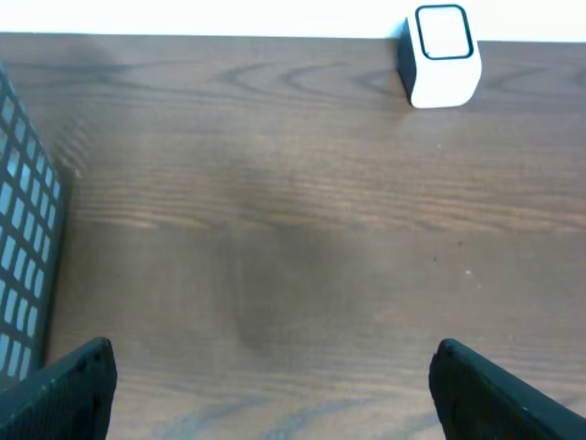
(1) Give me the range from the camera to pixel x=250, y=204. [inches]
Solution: approximately 18.8 inches
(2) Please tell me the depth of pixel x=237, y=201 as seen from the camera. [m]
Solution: approximately 0.478 meters
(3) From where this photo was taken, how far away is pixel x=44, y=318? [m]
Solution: approximately 0.378 meters
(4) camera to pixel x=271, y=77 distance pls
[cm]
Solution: approximately 58.3 centimeters
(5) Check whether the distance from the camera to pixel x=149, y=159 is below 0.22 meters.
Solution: no
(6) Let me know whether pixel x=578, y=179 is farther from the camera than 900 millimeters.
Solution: no
